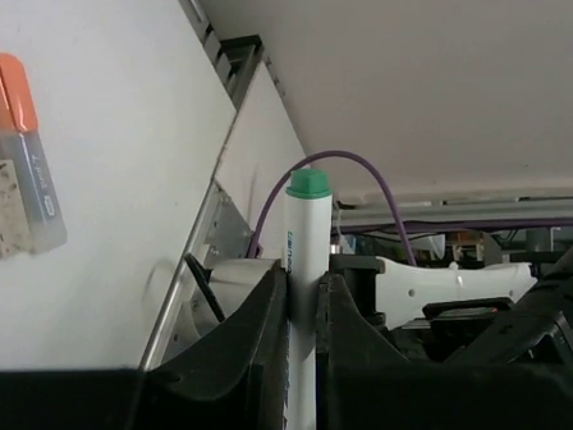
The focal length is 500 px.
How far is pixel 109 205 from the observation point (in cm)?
38.5

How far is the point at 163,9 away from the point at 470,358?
41.0 centimetres

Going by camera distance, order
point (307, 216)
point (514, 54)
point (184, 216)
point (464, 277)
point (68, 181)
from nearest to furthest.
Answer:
1. point (307, 216)
2. point (68, 181)
3. point (464, 277)
4. point (184, 216)
5. point (514, 54)

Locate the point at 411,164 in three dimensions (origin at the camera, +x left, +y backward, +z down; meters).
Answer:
(-0.188, -0.742, -0.076)

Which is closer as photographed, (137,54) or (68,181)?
(68,181)

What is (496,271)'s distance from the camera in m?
0.470

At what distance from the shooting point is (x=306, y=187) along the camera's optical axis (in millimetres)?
138

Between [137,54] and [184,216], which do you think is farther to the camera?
[184,216]

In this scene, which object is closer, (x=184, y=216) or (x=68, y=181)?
(x=68, y=181)

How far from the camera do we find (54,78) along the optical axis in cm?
34.3

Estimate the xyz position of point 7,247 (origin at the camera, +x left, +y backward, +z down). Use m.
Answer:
(0.158, -0.294, 0.019)

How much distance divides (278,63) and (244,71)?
2.07 inches

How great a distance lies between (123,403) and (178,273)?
43.6 cm

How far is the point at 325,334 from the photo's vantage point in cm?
9.3

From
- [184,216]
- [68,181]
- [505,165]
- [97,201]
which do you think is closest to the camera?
[68,181]

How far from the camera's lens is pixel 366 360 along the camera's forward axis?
8.1cm

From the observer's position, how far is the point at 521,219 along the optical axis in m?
0.711

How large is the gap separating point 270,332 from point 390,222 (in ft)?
2.274

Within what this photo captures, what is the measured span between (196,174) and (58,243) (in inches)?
7.31

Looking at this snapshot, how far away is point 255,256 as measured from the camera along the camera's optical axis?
22.70 inches

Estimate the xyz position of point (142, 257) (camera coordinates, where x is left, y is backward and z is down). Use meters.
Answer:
(0.116, -0.417, 0.035)

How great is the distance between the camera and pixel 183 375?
73 mm

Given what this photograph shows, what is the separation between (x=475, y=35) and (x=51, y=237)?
48.0cm
